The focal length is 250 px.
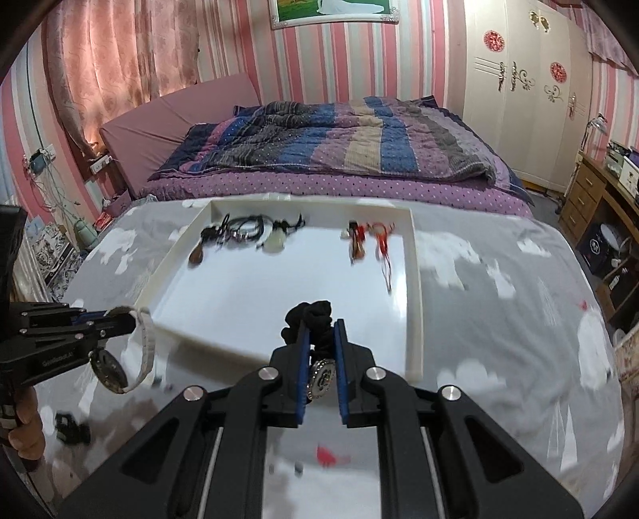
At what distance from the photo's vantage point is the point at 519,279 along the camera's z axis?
0.26m

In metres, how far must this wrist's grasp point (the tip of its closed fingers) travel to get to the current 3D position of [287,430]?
0.13

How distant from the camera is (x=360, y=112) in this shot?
1620 millimetres

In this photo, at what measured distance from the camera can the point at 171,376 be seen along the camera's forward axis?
21.4 cm

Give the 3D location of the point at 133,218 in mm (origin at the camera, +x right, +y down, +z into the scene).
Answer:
(-442, -105, 455)

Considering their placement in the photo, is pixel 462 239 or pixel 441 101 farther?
pixel 441 101

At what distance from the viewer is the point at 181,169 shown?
1.22 meters

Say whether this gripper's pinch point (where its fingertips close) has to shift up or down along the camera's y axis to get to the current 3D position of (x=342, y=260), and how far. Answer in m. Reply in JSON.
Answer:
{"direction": "up", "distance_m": 0.039}

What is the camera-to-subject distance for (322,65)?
203.7 centimetres

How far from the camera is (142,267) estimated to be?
1.100 ft

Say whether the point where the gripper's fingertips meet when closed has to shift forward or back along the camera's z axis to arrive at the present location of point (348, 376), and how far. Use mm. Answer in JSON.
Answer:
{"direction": "back", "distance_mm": 56}

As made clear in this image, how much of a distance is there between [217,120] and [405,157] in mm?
1757

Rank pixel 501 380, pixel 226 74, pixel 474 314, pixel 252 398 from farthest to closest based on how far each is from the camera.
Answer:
pixel 226 74
pixel 474 314
pixel 501 380
pixel 252 398

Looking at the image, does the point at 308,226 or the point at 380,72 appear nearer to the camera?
the point at 308,226

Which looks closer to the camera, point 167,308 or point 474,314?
point 474,314

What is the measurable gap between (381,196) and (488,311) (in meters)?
0.77

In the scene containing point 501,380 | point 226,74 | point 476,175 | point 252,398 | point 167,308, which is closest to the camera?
point 252,398

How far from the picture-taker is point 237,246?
1.138 ft

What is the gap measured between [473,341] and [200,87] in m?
2.44

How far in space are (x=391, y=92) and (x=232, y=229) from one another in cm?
266.2

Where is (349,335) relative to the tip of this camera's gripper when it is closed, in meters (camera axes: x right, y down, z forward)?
(0.029, 0.038, 0.115)

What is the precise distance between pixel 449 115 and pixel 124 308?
2396 millimetres

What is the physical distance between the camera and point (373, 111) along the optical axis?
1.63 metres

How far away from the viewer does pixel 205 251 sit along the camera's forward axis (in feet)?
1.13

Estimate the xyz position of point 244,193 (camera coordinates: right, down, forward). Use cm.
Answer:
(-35.2, -31.9, 107.8)

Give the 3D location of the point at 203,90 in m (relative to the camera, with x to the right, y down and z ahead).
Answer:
(-1.040, -1.531, 1.611)

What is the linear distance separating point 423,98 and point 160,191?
8.530 feet
